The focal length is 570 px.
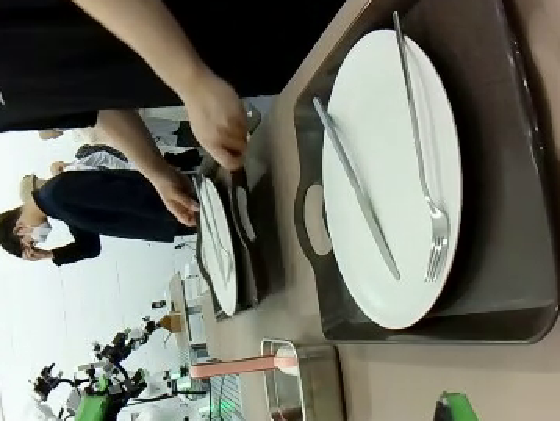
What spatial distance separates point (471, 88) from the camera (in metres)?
0.387

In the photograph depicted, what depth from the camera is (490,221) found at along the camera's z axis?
37.8 centimetres

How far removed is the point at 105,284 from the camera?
441.7 cm

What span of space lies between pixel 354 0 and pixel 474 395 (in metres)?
0.401

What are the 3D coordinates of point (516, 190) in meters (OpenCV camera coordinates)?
(0.155, -0.015, 0.349)

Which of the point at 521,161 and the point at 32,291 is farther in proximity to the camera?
the point at 32,291

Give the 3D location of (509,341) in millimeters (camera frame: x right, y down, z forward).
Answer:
(140, 78, 319)

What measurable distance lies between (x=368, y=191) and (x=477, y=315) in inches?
7.05

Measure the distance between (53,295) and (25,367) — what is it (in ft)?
2.104

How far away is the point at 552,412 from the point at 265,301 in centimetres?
70.5

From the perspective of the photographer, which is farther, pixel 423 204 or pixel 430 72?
pixel 423 204

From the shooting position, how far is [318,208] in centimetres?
70.2

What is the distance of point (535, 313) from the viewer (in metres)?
0.323

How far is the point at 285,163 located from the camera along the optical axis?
0.836 m

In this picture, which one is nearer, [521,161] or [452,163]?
[521,161]

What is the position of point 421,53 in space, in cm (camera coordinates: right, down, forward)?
(10.6, -12.0, 41.0)

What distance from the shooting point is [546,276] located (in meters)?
0.320

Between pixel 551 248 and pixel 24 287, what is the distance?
14.820ft

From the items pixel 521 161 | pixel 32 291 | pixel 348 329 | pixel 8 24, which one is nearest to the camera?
pixel 521 161

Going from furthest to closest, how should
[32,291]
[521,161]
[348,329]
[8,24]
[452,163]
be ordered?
[32,291] → [8,24] → [348,329] → [452,163] → [521,161]

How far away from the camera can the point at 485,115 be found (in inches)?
14.74

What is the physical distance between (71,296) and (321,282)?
4093mm

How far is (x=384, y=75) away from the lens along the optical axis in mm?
482
